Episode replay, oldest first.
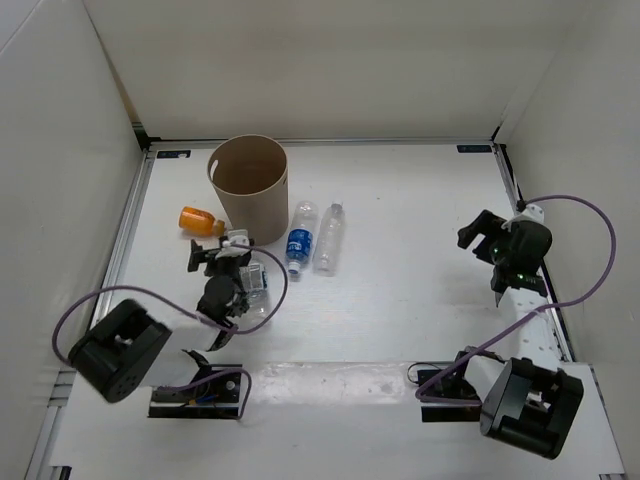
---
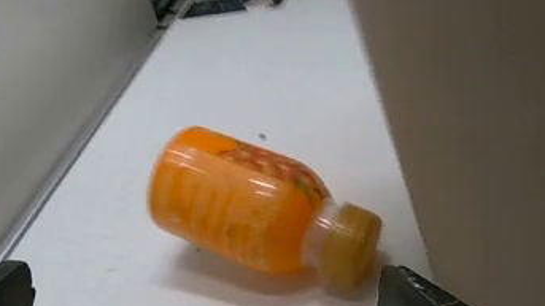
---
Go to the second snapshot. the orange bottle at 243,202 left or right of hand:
right
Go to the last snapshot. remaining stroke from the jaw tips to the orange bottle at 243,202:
119 mm
